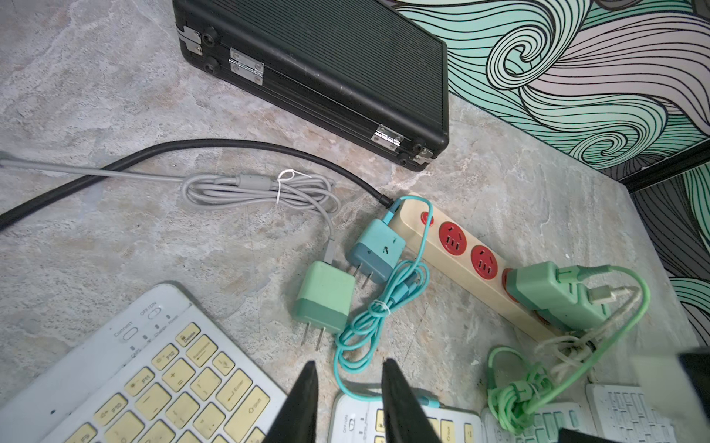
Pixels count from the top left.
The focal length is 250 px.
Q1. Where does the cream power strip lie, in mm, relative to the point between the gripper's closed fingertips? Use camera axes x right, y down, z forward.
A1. (120, -15, 175)

